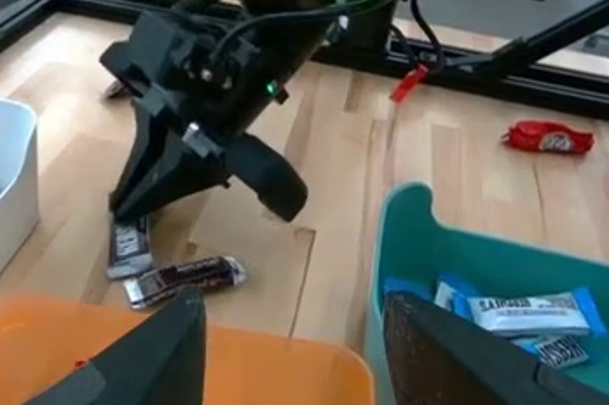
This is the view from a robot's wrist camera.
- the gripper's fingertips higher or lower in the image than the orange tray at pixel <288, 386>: higher
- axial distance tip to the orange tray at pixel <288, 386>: 14.0 centimetres
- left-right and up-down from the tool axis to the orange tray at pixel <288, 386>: right by 1.1 centimetres / down by 12.2 centimetres
